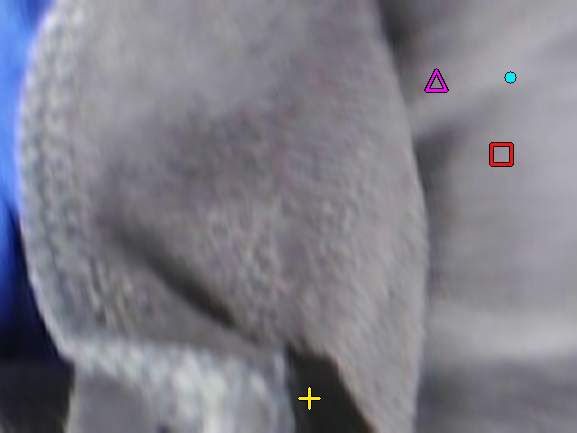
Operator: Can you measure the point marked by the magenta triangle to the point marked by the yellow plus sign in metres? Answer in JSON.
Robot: {"value_m": 0.089}
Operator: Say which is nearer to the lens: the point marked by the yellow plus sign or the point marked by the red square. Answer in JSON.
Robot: {"value": "point marked by the yellow plus sign"}
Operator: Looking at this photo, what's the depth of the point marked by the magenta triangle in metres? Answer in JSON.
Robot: {"value_m": 0.183}
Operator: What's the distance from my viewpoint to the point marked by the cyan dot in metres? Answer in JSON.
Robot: {"value_m": 0.183}
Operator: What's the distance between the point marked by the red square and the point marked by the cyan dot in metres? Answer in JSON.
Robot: {"value_m": 0.013}
